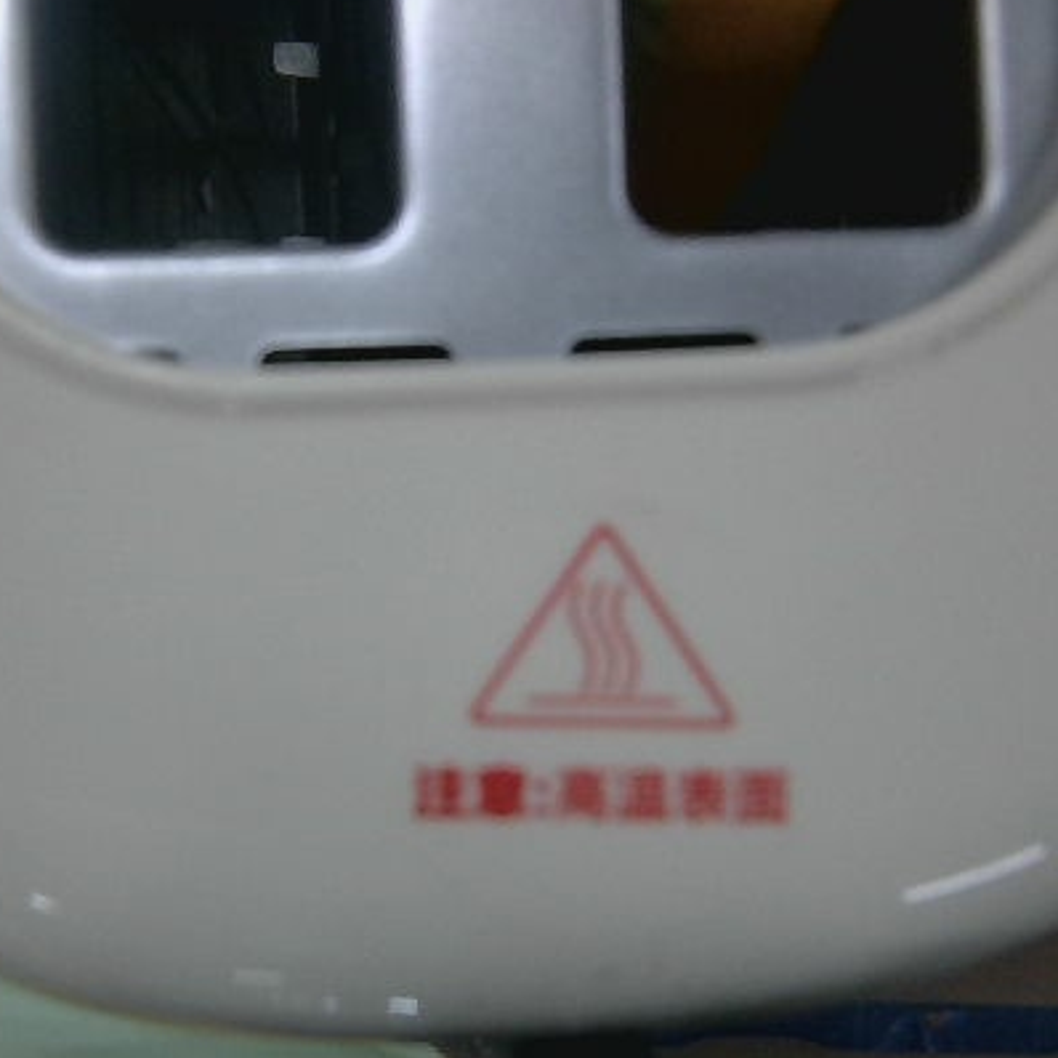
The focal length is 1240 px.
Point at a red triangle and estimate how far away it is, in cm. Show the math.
Pixel: (604, 660)
Edges: (602, 525), (602, 727)
Size in the image = 727 - 525 = 202 px
Actual size ≈ 1.4 cm
Depth = focal length * actual size / size in the image = 1240 * 1.4 / 202 = 8.6 cm
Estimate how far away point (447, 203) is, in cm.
8.8
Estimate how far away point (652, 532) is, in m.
0.09
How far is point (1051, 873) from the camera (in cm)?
8.8
